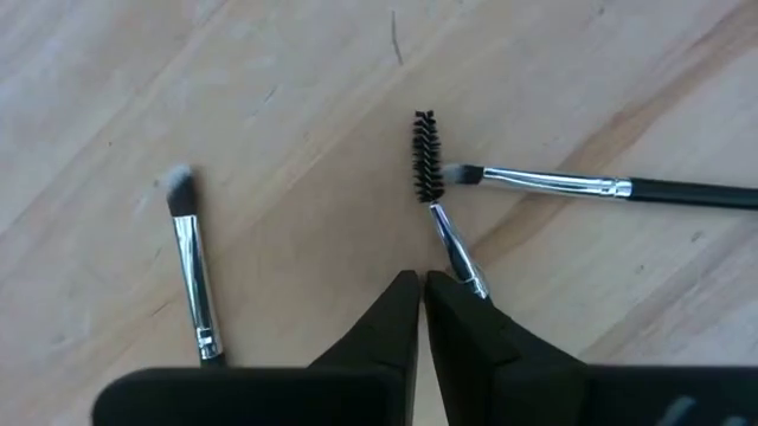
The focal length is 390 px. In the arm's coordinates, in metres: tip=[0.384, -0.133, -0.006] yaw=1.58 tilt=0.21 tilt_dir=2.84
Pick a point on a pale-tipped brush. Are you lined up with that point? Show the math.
Pale-tipped brush: pixel (190, 260)
Spot straight below the gripper: (417, 282)
Error right in the picture ≈ -0.064 m
Error up in the picture ≈ 0.008 m
Picture right, in the arm's axes = (cos(yaw), sin(yaw)) = (cos(1.58), sin(1.58)) = (-0.009, 1.000)
Picture up, in the arm's axes = (-sin(yaw), cos(yaw)) = (-1.000, -0.009)
Move = error right × picture right + error up × picture up = -0.064 × (-0.009, 1.000) + 0.008 × (-1.000, -0.009) = (-0.007, -0.064) m
Target = tip + move = (0.384, -0.133) + (-0.007, -0.064) = (0.377, -0.197) m
Length of the move = √((-0.007)² + (-0.064)²) = 0.064 m
Lined up (within 0.02 m)? 0.064 ≥ 0.02, so no
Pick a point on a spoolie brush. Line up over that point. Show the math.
Spoolie brush: pixel (428, 154)
Spot straight below the gripper: (417, 282)
Error right in the picture ≈ 0.002 m
Error up in the picture ≈ 0.036 m
Picture right, in the arm's axes = (cos(yaw), sin(yaw)) = (cos(1.58), sin(1.58)) = (-0.009, 1.000)
Picture up, in the arm's axes = (-sin(yaw), cos(yaw)) = (-1.000, -0.009)
Move = error right × picture right + error up × picture up = 0.002 × (-0.009, 1.000) + 0.036 × (-1.000, -0.009) = (-0.036, 0.002) m
Target = tip + move = (0.384, -0.133) + (-0.036, 0.002) = (0.348, -0.131) m
Length of the move = √((-0.036)² + 0.002²) = 0.036 m
Lined up before moving (within 0.02 m)? 0.036 ≥ 0.02, so no
